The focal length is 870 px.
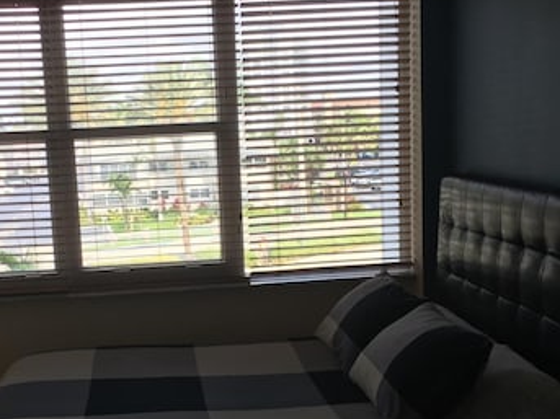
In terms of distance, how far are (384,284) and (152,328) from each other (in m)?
1.14

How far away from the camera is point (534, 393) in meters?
2.69

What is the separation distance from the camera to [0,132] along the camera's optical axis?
3895 millimetres

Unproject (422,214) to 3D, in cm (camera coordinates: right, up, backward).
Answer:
(67, -3, -425)

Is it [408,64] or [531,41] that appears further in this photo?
[408,64]

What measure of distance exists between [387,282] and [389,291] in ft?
0.47

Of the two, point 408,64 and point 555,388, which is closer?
point 555,388

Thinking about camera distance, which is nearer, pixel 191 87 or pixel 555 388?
pixel 555 388

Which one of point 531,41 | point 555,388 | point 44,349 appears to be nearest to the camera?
point 555,388

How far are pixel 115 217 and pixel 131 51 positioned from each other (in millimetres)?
765

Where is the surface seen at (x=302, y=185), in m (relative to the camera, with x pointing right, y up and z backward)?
(0.11, 0.11, -4.18)

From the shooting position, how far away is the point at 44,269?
3.99 m

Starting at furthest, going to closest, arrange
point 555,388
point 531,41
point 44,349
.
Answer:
point 44,349 > point 531,41 > point 555,388

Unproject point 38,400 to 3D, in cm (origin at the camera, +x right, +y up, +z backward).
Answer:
(-86, -68, -300)

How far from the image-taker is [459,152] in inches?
160

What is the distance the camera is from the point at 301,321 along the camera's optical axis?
13.8 ft

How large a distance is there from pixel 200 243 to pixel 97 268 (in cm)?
50

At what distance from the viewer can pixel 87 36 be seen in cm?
393

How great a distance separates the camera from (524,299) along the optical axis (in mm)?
3140

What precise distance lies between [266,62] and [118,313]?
136cm

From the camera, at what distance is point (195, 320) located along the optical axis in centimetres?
411

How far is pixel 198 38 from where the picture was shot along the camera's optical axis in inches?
159

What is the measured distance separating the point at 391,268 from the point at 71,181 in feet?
5.24
